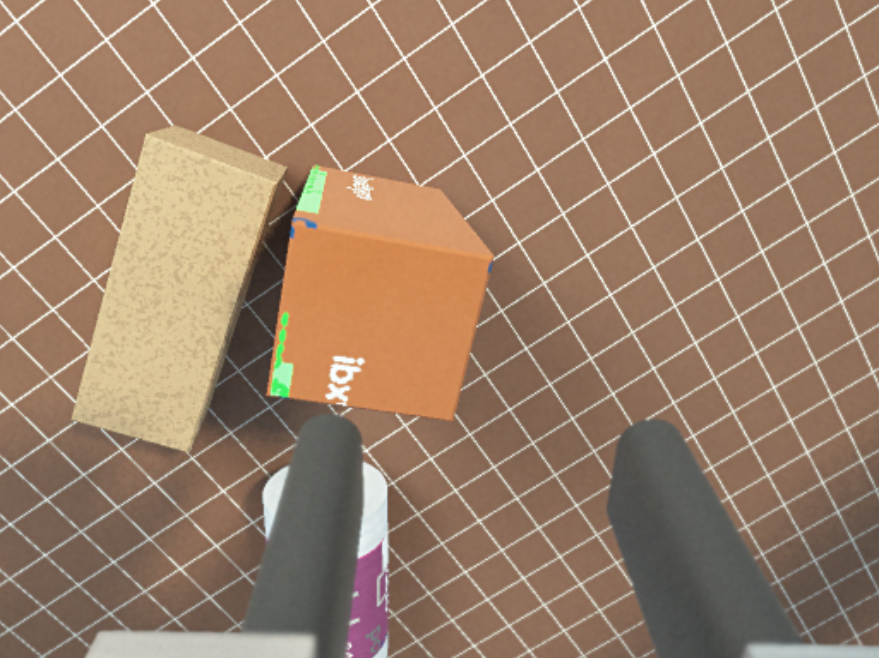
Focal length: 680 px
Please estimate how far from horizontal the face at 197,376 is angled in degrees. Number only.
0
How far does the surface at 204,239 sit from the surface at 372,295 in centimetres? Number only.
7.1
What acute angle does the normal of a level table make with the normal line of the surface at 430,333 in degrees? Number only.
0
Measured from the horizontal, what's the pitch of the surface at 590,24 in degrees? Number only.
0
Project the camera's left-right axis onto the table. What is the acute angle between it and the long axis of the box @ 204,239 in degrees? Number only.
68
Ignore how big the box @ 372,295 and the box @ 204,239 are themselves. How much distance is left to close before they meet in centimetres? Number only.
0.8
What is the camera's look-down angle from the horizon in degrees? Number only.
68
